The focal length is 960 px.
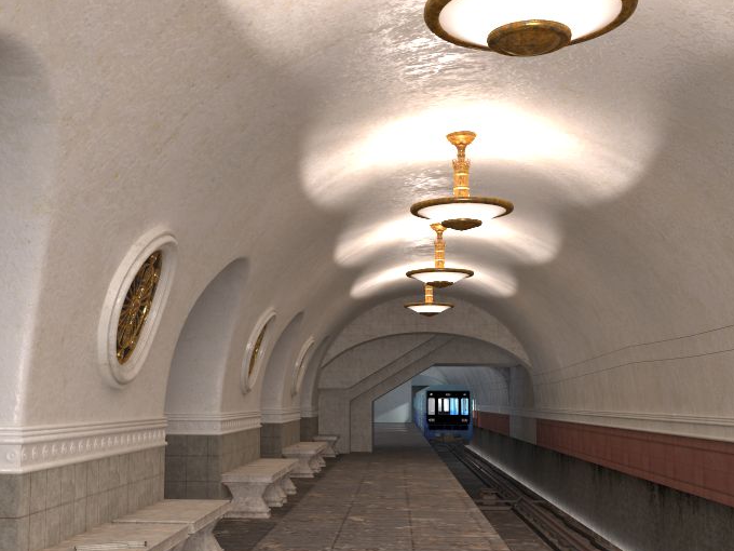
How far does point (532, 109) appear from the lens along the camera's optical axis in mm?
8653

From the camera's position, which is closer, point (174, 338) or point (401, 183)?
point (174, 338)

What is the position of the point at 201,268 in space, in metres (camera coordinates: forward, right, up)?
(8.49, -1.48, 0.06)

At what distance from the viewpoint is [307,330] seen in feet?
58.0

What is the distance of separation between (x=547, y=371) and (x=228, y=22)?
1721cm

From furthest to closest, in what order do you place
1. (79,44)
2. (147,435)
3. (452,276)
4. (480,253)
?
(480,253) → (452,276) → (147,435) → (79,44)

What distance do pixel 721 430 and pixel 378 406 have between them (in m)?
51.1

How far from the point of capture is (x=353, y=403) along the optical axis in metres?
26.0

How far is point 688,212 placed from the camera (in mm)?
9128

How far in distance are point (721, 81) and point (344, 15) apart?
2.65 metres

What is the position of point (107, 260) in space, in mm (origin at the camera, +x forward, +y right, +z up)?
(6137, -1679, 95)

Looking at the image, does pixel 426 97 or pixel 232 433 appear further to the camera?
pixel 232 433

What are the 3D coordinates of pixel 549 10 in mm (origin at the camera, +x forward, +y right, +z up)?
(4470, 831, 1204)

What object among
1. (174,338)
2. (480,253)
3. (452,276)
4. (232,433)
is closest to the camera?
(174,338)

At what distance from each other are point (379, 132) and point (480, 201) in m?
1.14

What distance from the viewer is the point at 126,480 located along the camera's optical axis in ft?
23.7

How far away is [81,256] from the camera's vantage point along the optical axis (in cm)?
568

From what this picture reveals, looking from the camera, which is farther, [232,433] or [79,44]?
[232,433]

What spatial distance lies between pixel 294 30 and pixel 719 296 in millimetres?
5717

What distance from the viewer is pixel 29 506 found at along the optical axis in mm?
5287

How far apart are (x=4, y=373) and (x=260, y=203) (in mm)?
3984

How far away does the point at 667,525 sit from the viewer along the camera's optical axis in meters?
12.8

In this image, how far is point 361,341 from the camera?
23754 millimetres
